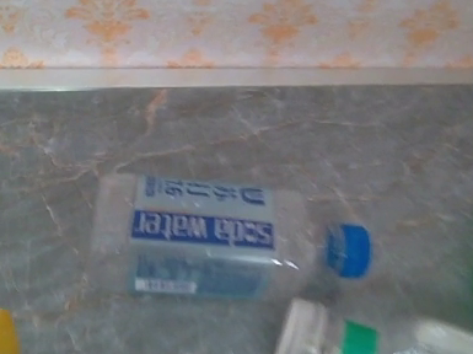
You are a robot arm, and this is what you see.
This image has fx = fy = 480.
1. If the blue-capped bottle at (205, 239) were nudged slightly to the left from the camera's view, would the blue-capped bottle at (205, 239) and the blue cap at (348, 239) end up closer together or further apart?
further apart
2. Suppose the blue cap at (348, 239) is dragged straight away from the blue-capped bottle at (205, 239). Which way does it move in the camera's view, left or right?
right
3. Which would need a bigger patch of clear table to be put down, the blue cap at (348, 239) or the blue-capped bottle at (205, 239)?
the blue-capped bottle
